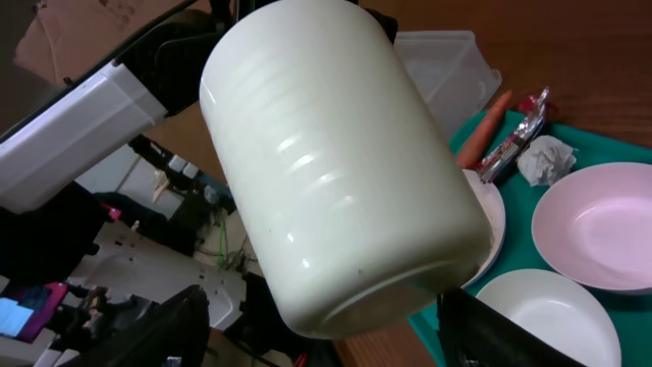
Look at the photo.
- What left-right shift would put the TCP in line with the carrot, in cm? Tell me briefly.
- 20.6 centimetres to the right, approximately.
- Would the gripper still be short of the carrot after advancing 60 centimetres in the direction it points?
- nope
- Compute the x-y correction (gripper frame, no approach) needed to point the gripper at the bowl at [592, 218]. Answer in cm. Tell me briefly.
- Shift 26.8 centimetres to the right and 9.8 centimetres down.
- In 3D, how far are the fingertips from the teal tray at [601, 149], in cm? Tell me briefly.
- Roughly 40.5 centimetres.
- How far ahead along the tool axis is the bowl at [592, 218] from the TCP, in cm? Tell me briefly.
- Around 21.3 centimetres forward.
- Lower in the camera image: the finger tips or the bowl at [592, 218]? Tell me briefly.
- In the camera image, the finger tips appear lower than the bowl at [592, 218].
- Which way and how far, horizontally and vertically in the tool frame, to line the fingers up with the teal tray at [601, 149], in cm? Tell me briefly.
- It's 30.0 centimetres to the right and 4.4 centimetres down.
